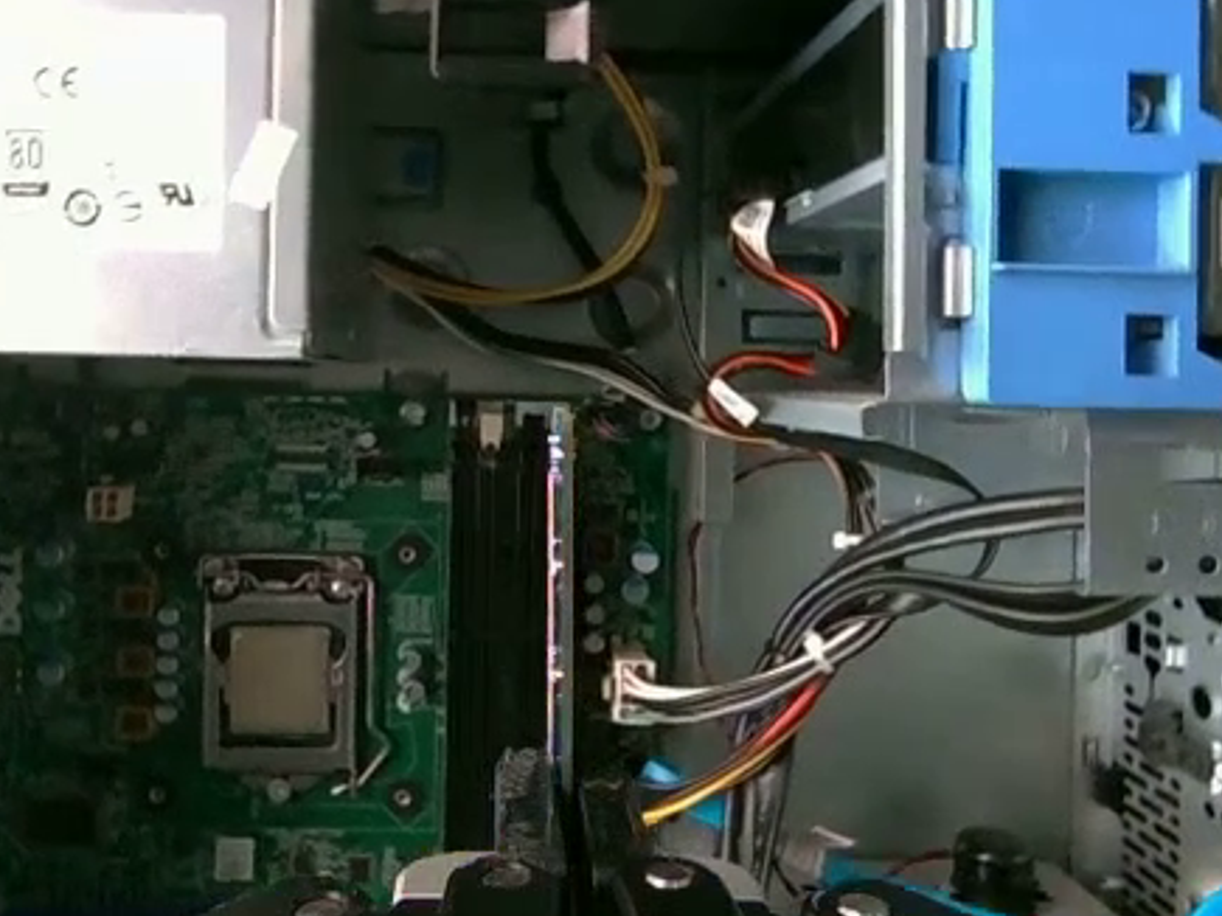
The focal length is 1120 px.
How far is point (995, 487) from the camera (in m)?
0.295
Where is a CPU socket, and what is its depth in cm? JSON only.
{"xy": [285, 616], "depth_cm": 33.7}
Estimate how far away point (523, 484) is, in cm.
33.5
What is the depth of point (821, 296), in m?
0.274
